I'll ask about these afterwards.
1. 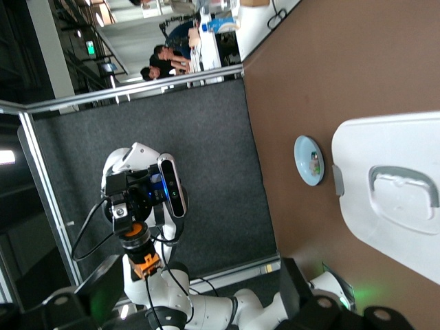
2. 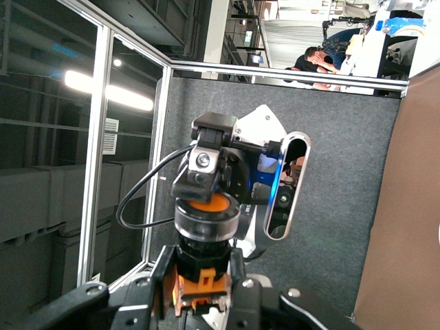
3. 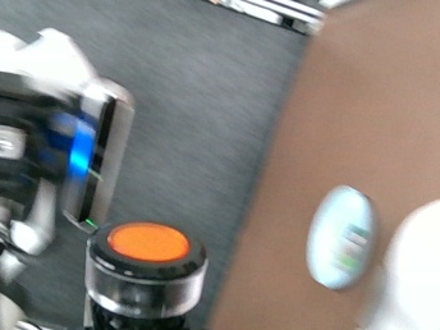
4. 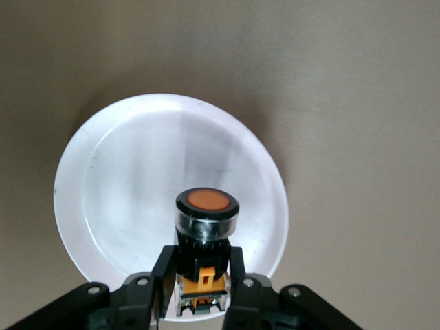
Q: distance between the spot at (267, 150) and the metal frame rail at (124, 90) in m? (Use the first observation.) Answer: 0.824 m.
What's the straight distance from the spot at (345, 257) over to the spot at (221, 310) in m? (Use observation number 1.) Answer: 0.447 m.
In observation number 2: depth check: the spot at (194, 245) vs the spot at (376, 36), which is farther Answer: The spot at (376, 36).
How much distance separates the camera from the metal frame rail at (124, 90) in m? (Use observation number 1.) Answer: 1.408 m.
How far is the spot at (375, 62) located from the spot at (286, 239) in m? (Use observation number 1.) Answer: 1.084 m.
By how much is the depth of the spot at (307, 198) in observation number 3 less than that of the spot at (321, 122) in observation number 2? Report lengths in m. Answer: 0.198 m.
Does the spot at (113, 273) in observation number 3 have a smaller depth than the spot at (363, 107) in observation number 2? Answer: Yes.
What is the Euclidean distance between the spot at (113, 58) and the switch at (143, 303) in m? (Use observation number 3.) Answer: 1.429 m.
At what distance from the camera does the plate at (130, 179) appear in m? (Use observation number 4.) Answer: 0.219 m.
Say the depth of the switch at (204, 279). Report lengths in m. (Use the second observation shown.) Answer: 0.143 m.
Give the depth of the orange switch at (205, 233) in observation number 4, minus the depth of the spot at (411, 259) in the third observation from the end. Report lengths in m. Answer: -0.745 m.
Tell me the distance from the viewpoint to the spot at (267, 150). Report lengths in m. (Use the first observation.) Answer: 1.411 m.
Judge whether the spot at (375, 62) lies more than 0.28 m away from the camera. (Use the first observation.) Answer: Yes.
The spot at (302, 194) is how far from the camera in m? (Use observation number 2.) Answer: 1.395 m.
